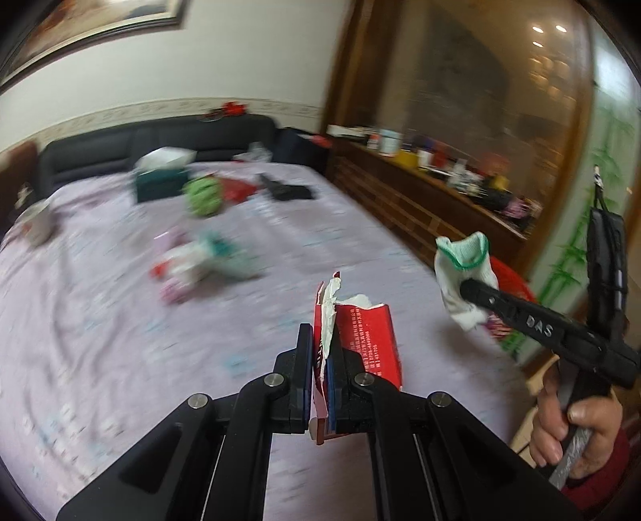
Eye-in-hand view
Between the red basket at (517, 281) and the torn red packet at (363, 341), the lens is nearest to the torn red packet.
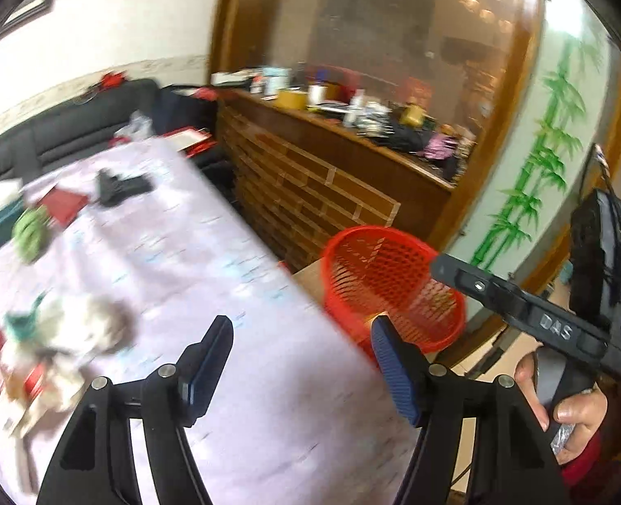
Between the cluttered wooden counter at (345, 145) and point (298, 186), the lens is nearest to the cluttered wooden counter at (345, 145).
